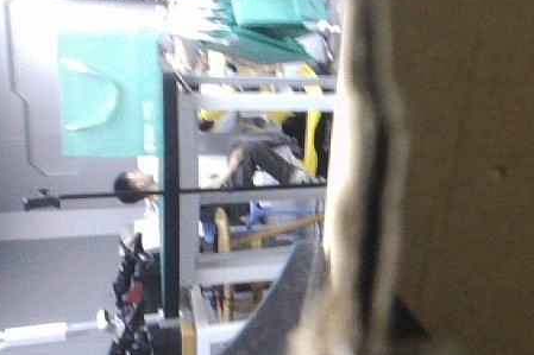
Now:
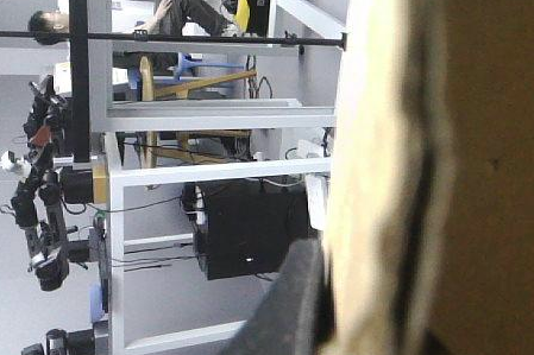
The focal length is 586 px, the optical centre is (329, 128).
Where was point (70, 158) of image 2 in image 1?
[160, 314]
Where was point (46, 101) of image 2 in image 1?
[135, 258]
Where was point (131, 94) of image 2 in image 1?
[207, 247]
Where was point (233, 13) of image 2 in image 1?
[302, 160]
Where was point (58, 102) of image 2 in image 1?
[146, 259]
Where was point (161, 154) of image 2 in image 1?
[237, 308]
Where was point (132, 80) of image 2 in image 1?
[208, 232]
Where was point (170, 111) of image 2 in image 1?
[248, 260]
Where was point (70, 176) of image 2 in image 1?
[160, 334]
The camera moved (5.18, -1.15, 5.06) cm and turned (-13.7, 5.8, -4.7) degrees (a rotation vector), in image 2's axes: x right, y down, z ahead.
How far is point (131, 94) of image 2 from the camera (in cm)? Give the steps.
In image 1: (207, 247)
Lens distortion: small
With the camera's turn undone = (207, 247) rotated by (13.7, -5.8, 4.7) degrees = (142, 94)
Shift in x = 142 - 131 = 11 px
Pixels from centre = 142 - 329 = -187 px
Depth = (focal length × move right - pixels from centre × move ahead) / shift = (586 × 5.18 - (-187) × 5.06) / 11 = (3035.48 - (-946.22)) / 11 = 3981.7 / 11 = 362.0 cm
